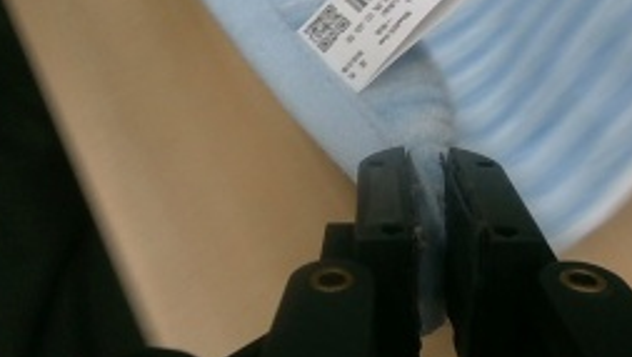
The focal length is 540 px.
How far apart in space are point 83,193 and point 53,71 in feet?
0.19

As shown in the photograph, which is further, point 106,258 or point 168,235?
point 106,258

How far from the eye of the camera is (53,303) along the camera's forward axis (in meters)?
0.26

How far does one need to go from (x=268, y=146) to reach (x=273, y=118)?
0.047 ft

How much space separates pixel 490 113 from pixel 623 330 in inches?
7.31

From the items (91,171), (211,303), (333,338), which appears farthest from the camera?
(91,171)

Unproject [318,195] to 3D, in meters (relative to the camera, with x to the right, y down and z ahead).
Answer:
(0.002, 0.008, 0.239)

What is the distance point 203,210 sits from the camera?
237 millimetres

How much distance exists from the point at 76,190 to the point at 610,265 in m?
0.25

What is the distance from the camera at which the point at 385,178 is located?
96 mm

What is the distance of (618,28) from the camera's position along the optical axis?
0.24m

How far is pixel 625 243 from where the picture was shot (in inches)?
9.02

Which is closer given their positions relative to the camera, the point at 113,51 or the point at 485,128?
the point at 485,128

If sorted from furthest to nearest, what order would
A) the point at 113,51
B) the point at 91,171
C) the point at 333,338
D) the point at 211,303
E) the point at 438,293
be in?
1. the point at 113,51
2. the point at 91,171
3. the point at 211,303
4. the point at 438,293
5. the point at 333,338

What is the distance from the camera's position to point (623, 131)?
8.50 inches

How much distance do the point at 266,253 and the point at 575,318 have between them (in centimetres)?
17.6

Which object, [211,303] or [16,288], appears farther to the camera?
[16,288]

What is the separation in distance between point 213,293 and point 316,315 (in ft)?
0.54

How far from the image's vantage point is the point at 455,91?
241 millimetres

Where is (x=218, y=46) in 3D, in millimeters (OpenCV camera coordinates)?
(-47, -65, 271)

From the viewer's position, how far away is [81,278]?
25.9 centimetres

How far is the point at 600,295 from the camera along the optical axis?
6.5 cm

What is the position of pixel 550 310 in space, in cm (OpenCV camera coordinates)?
(2.9, 1.7, 6.5)
